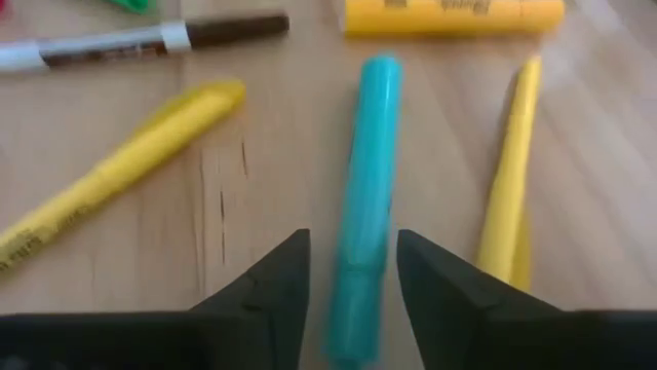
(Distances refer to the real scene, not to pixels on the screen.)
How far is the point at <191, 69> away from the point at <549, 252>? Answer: 16.9 cm.
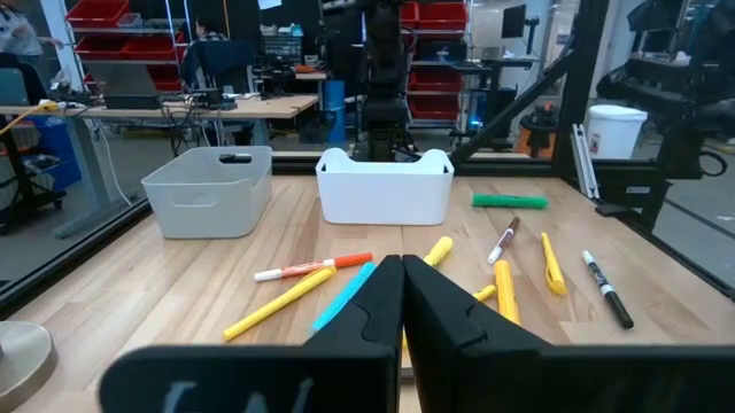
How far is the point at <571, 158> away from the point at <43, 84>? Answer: 277.6 cm.
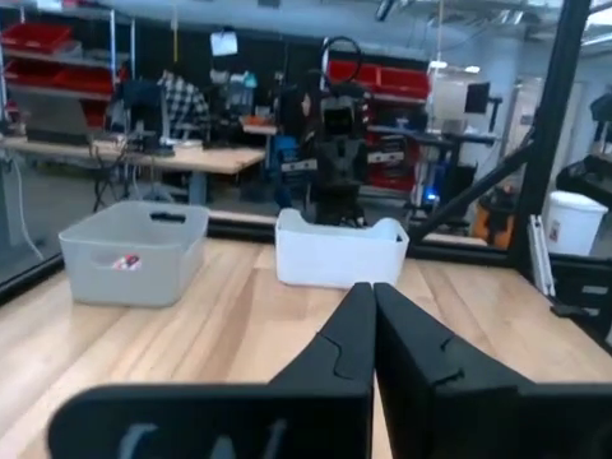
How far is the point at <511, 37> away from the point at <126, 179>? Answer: 394.9 cm.
